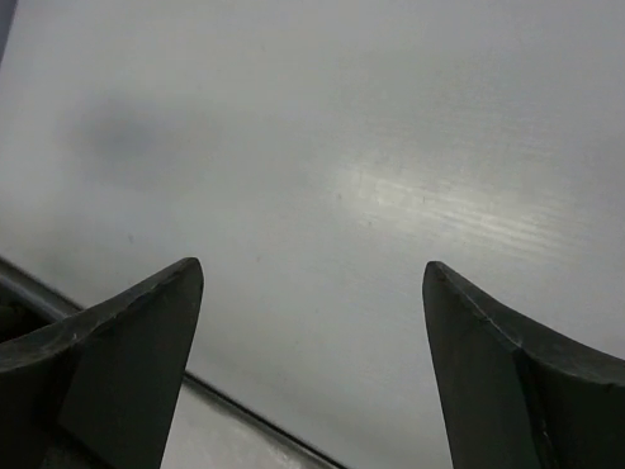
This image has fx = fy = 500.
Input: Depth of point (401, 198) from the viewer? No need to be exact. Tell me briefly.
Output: Close to 33 centimeters.
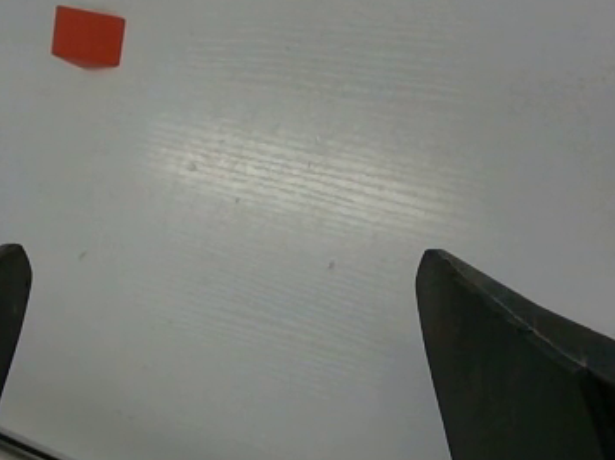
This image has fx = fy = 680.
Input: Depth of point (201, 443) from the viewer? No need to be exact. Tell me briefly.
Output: Close to 35 centimeters.
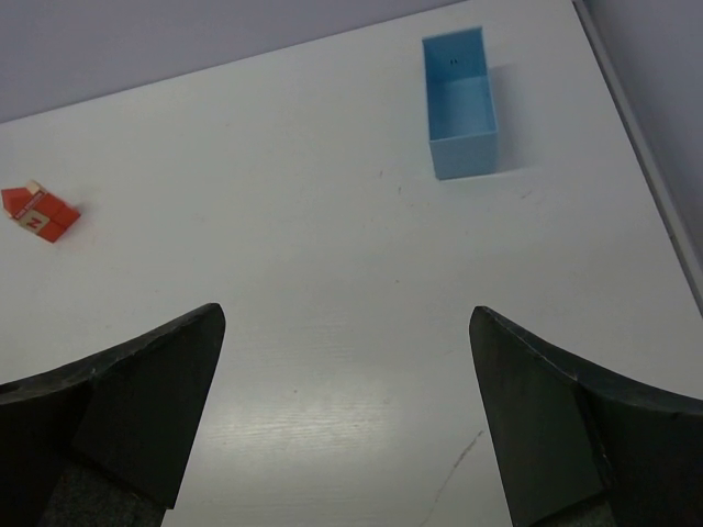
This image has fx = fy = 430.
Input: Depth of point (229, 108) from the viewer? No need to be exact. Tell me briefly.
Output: Close to 68 centimeters.
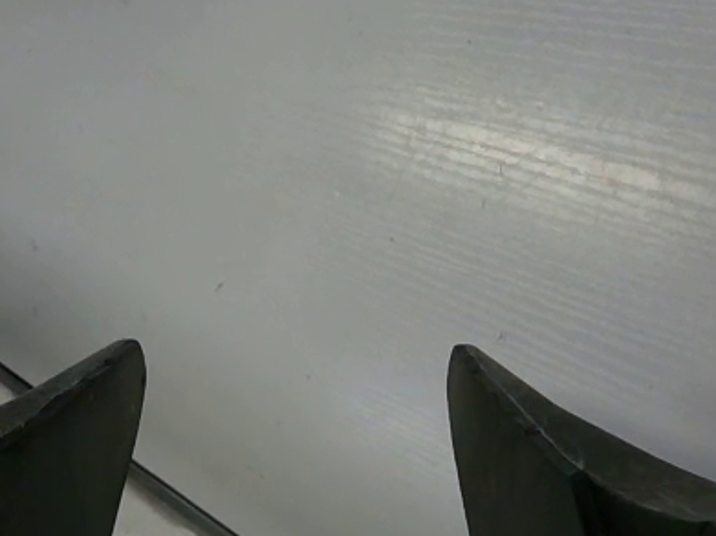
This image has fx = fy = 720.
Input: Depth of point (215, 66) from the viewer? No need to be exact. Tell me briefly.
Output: Close to 35 centimeters.
